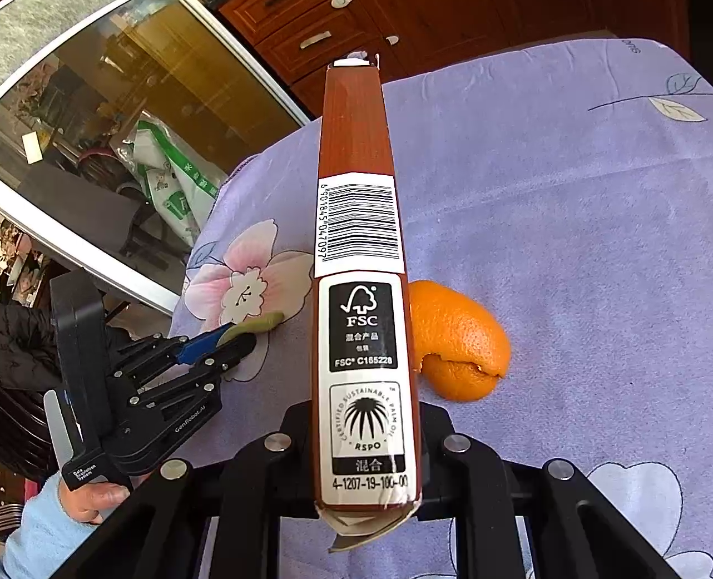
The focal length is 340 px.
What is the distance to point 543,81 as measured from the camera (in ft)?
0.75

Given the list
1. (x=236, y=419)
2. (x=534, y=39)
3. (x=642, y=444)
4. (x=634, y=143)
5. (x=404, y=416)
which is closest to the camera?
(x=404, y=416)

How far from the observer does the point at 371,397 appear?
69 millimetres

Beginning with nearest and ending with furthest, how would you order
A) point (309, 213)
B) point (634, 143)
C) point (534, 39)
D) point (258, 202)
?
point (634, 143) → point (309, 213) → point (258, 202) → point (534, 39)

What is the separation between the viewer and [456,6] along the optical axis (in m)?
0.81

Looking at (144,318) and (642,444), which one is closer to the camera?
(642,444)

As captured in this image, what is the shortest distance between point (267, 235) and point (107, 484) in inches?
9.86

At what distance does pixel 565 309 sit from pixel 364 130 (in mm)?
133

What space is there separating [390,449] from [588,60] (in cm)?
35.7

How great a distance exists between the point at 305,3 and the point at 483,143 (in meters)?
1.08

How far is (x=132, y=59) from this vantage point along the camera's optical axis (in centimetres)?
100.1

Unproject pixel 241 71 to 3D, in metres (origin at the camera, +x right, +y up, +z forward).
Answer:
(-0.419, 0.786, 1.003)

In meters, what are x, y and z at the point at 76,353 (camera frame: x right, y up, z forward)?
(-0.135, -0.030, 0.122)

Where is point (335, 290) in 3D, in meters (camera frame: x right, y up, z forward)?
(-0.005, 0.000, 0.080)

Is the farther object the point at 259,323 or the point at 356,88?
the point at 259,323

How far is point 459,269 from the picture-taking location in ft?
0.66

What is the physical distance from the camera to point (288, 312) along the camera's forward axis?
10.38 inches

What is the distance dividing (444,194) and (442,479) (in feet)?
0.67

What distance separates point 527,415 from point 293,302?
7.36 inches

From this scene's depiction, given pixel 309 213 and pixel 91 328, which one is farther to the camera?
pixel 309 213

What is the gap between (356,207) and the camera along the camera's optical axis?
0.09 meters

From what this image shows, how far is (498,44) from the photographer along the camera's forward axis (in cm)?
91.1

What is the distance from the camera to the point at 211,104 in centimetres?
88.6
